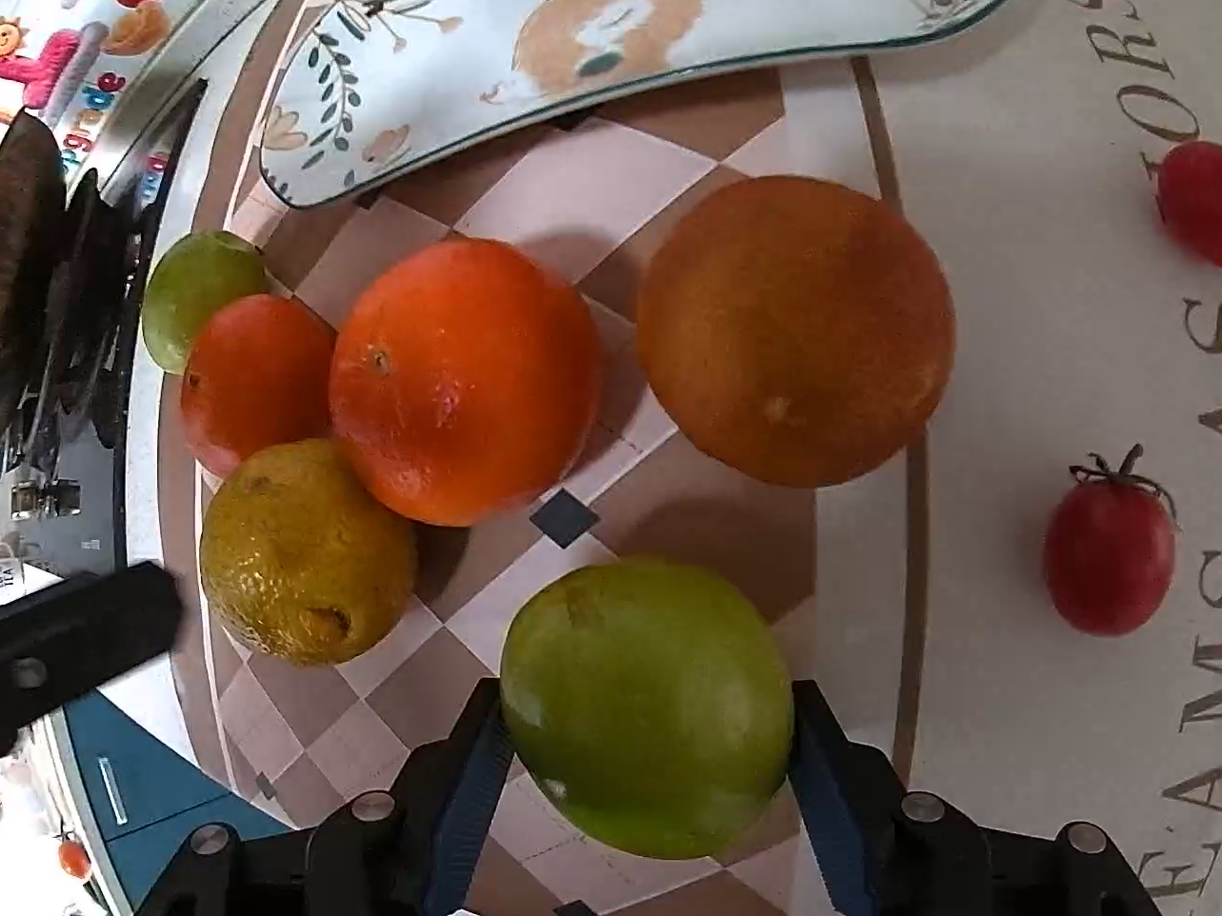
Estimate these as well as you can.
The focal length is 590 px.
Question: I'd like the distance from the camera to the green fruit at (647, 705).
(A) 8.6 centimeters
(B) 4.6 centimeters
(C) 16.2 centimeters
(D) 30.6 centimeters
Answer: A

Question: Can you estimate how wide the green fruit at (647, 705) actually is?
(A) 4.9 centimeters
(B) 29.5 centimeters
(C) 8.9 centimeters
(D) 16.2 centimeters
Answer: A

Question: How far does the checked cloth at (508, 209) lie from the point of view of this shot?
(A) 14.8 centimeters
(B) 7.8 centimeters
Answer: A

